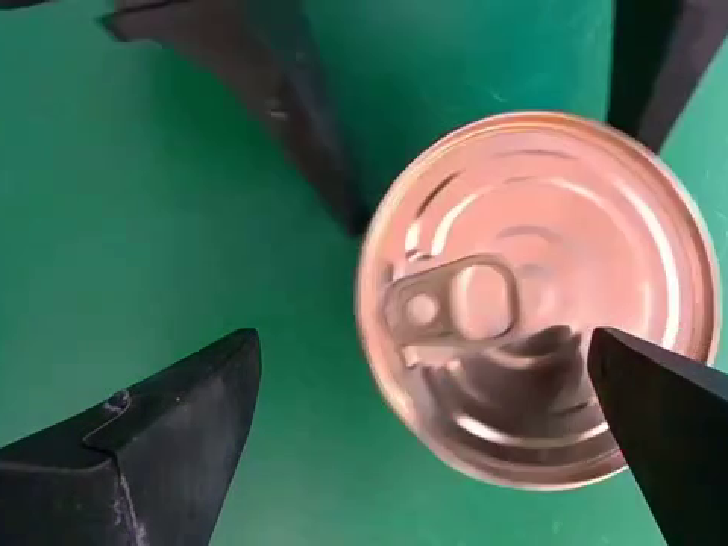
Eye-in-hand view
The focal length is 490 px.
the surface at (320, 334) or the surface at (155, 443) farther away ... the surface at (320, 334)
point-to-point distance the surface at (279, 398)–the surface at (320, 334) ... 2.2cm
sensor-to-surface at (346, 322) distance ... 14.8cm
depth order the surface at (279, 398) vs the surface at (267, 94) - farther ... the surface at (279, 398)
